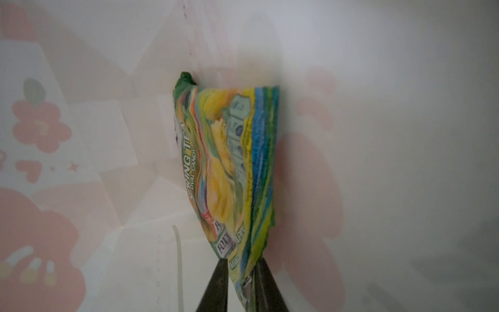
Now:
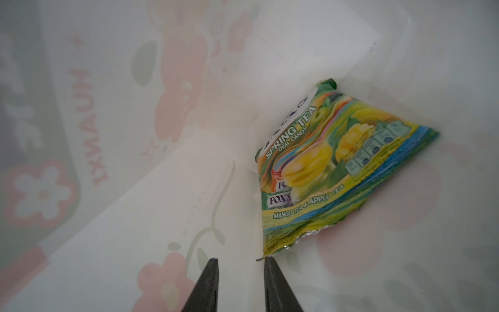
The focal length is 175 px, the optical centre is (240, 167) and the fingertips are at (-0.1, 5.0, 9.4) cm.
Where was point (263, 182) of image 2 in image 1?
[205, 230]
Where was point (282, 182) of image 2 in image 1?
[216, 222]
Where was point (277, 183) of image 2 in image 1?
[214, 225]
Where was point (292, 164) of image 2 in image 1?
[210, 196]
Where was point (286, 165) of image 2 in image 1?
[207, 201]
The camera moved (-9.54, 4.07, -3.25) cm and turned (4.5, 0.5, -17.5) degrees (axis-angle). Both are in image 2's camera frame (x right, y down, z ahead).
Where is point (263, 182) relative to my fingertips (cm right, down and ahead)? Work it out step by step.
Match in image 1: (205, 230)
Lens distortion: small
With the camera's turn undone = (205, 230) rotated by (-4.5, -0.5, 17.5) degrees = (182, 232)
Disparity in x = 182 − 263 = -81 px
Pixels from centre = 182 − 240 = -58 px
Depth = (focal length × move right − pixels from centre × move ahead) ÷ disparity = (175 × (-9.54) − (-58) × (-3.25)) ÷ (-81) = (-1669.5 − 188.5) ÷ (-81) = -1858 ÷ (-81) = 22.9 cm
Right of the camera ≈ 3.1 cm
Down from the camera ≈ 1.8 cm
From the fingertips = (right, down, depth) − fingertips = (3.1, 1.8, 22.9) − (-0.1, 5.0, 9.4) = (3.2, -3.2, 13.5) cm
If I closed now, would that point be between the fingertips? no
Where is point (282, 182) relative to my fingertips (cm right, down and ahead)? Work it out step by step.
Match in image 1: (216, 222)
Lens distortion: small
With the camera's turn undone = (216, 222) rotated by (-4.5, -0.5, 17.5) degrees = (196, 227)
Disparity in x = 196 − 282 = -86 px
Pixels from centre = 196 − 240 = -44 px
Depth = (focal length × move right − pixels from centre × move ahead) ÷ disparity = (175 × (-9.54) − (-44) × (-3.25)) ÷ (-86) = (-1669.5 − 143) ÷ (-86) = -1812.5 ÷ (-86) = 21.1 cm
Right of the camera = (x − centre x) × depth ÷ focal length = (282 − 240) × 21.1 ÷ 175 = 5.1 cm
Down from the camera = (y − centre y) × depth ÷ focal length = (182 − 167) × 21.1 ÷ 175 = 1.8 cm
From the fingertips = (right, down, depth) − fingertips = (5.1, 1.8, 21.1) − (-0.1, 5.0, 9.4) = (5.2, -3.2, 11.7) cm
If I closed now, would that point be between the fingertips? no
